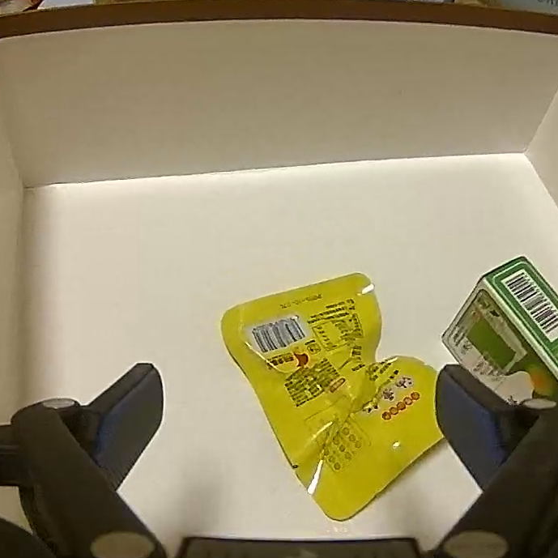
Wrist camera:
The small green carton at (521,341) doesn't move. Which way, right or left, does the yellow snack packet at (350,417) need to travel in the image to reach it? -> Right.
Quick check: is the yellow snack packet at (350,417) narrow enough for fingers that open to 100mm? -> Yes.
